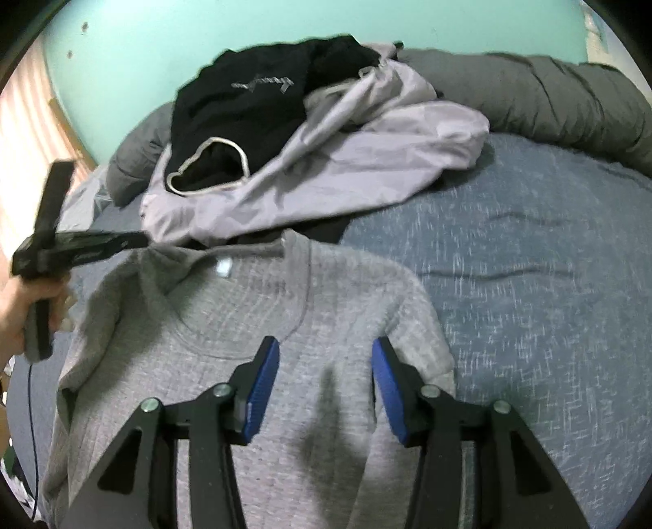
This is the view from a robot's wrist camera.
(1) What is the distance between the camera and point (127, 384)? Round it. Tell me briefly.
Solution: That's 18 centimeters.
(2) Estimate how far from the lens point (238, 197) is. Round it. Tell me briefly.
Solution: 26 centimeters, roughly.
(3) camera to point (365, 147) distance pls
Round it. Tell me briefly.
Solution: Depth: 26 centimeters.
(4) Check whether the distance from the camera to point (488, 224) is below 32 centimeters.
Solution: yep
